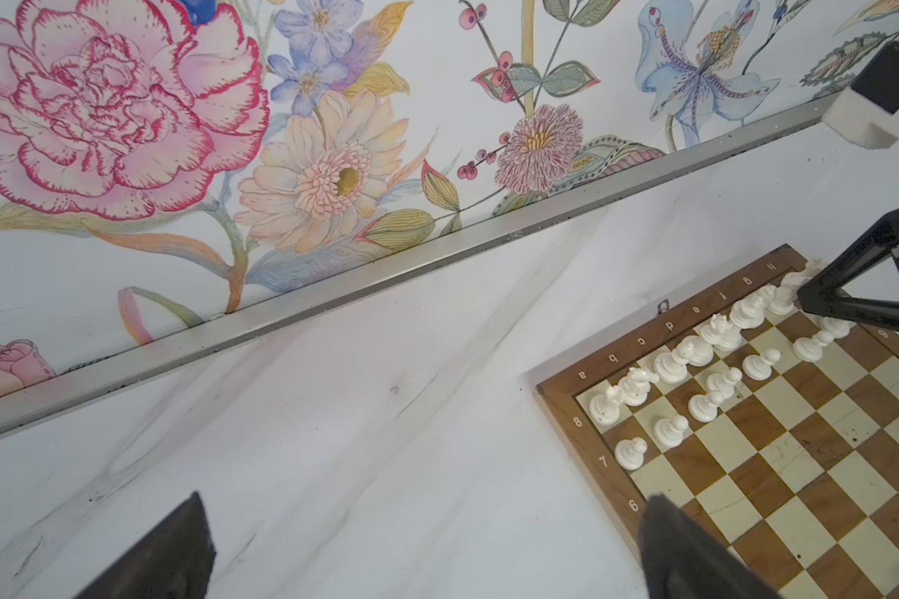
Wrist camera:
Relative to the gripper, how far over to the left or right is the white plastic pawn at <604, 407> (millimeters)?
That's 115 millimeters to the right.
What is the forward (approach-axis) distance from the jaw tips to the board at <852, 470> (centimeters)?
It's 11.8 centimeters.
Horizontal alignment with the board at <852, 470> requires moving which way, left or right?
Easy: right.
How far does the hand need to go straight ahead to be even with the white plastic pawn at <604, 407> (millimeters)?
Roughly 150 millimeters.
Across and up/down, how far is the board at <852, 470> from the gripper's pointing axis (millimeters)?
It's 252 millimeters to the right and 124 millimeters down.
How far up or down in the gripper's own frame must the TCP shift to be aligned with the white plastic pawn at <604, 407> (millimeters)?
You'd move 107 millimeters down.
